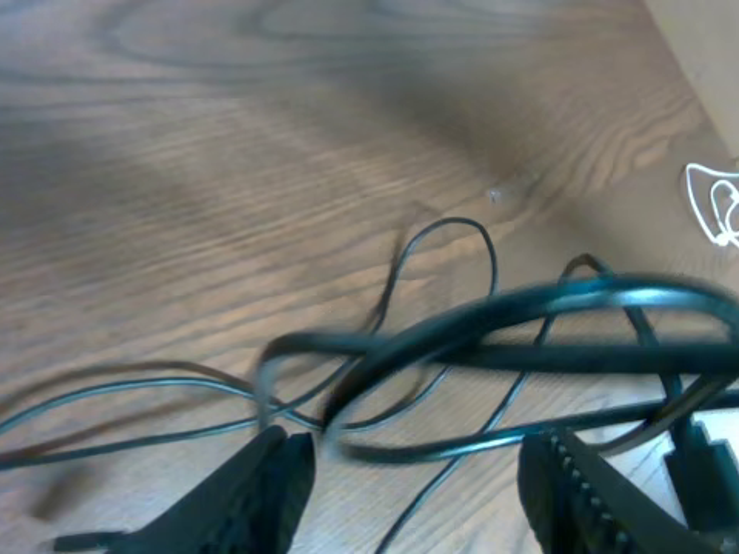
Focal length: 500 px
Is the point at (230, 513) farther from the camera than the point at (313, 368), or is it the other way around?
the point at (313, 368)
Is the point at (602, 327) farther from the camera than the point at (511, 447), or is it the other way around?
the point at (602, 327)
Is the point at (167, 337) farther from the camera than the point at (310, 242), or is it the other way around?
the point at (310, 242)
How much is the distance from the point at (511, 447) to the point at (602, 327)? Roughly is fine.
170 mm
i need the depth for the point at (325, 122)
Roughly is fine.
410 mm
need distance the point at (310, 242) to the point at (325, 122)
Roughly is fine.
107 mm
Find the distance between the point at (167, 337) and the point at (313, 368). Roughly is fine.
92 mm
